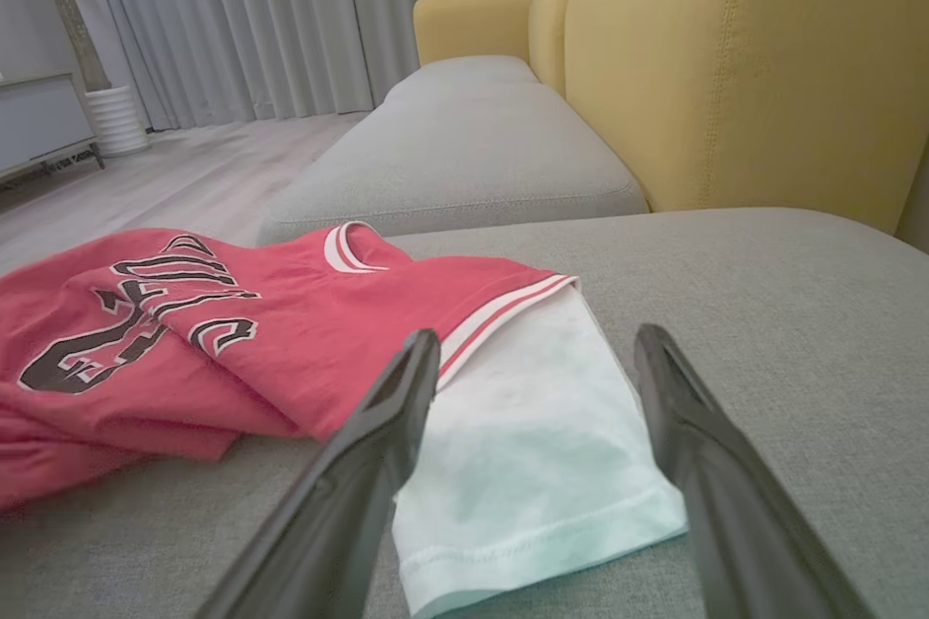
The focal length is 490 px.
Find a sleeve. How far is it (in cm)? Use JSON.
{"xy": [530, 461], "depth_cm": 19.2}
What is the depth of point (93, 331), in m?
0.261
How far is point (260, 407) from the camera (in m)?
0.221
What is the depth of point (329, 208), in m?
0.669
